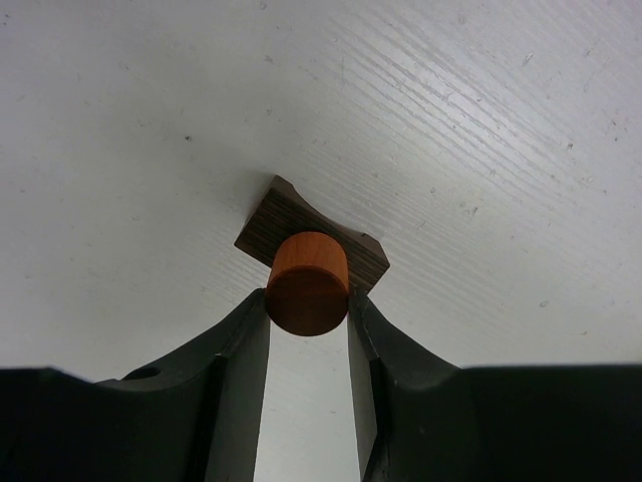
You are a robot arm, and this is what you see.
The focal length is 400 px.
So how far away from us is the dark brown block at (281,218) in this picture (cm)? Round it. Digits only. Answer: 16
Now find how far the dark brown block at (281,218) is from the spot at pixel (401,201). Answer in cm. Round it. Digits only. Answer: 6
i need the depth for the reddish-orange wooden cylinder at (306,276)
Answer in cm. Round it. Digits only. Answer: 13
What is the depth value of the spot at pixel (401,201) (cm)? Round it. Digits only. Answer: 19
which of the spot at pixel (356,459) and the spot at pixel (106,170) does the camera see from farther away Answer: spot at pixel (106,170)
